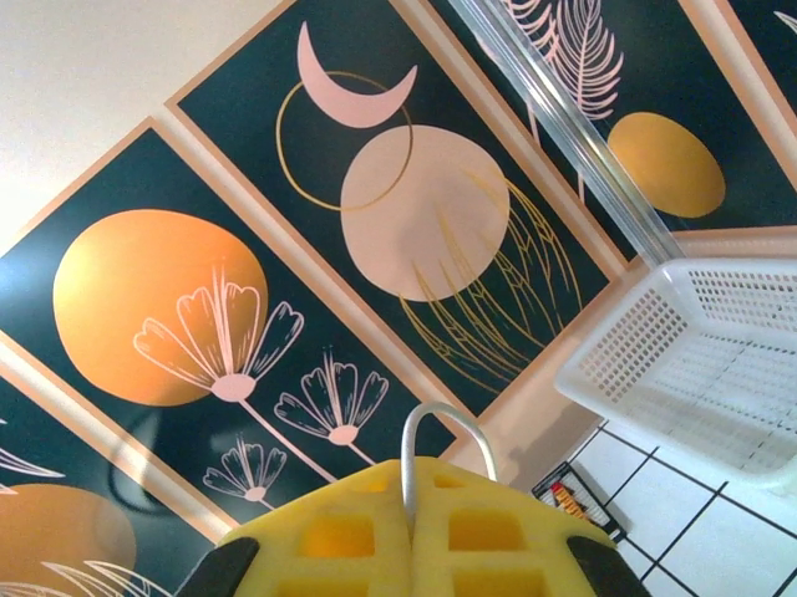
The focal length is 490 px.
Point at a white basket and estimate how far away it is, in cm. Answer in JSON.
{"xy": [710, 361], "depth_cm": 65.8}
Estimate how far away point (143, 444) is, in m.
0.658
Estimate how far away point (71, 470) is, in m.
0.641
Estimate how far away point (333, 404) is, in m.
0.711
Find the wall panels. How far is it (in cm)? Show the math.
Pixel: (374, 224)
Opposite edges: (257, 26), (553, 339)
Size in pixels = √((553 − 257)² + (339 − 26)²) = 431 px
Physical size ≈ 61.6 cm
Depth = focal length × physical size ÷ size in pixels = 490 × 61.6 ÷ 431 = 70.0 cm
